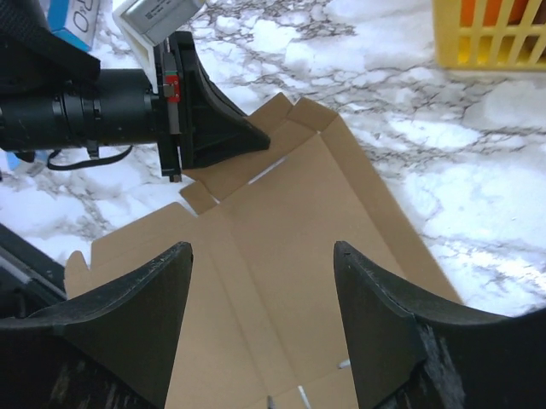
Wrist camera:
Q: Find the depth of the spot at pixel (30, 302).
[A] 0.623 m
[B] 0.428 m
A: [B] 0.428 m
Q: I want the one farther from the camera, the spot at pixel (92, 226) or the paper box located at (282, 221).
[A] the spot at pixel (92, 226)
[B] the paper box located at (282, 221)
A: [A] the spot at pixel (92, 226)
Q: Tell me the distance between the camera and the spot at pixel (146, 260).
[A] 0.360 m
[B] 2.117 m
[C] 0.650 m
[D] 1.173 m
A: [A] 0.360 m
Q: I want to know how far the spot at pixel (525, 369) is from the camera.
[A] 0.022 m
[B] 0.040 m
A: [B] 0.040 m
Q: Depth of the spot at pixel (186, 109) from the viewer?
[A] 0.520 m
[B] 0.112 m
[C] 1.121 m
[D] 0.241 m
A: [D] 0.241 m
